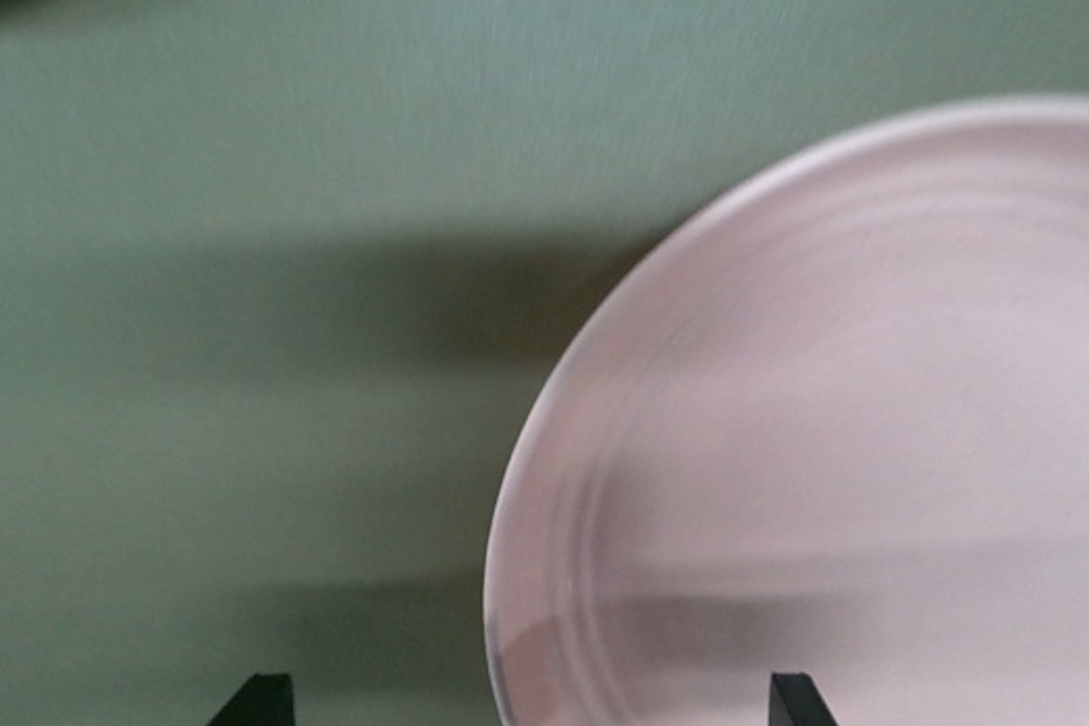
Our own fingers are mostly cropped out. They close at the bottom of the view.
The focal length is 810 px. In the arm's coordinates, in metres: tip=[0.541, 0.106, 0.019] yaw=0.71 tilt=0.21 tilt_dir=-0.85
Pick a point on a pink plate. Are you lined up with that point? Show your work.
Pink plate: at (894, 435)
Going straight down, the gripper lands at: (535, 674)
Offset right in the picture ≈ 0.077 m
Offset up in the picture ≈ 0.046 m
Picture right, in the arm's axes = (cos(yaw), sin(yaw)) = (cos(0.71), sin(0.71)) = (0.758, 0.652)
Picture up, in the arm's axes = (-sin(yaw), cos(yaw)) = (-0.652, 0.758)
Move = offset right × picture right + offset up × picture up = 0.077 × (0.758, 0.652) + 0.046 × (-0.652, 0.758) = (0.028, 0.085) m
New position = tip + move = (0.541, 0.106) + (0.028, 0.085) = (0.569, 0.191) m
Length of the move = √(0.028² + 0.085²) = 0.089 m
Lined up (within 0.02 m)? 0.089 ≥ 0.02, so no
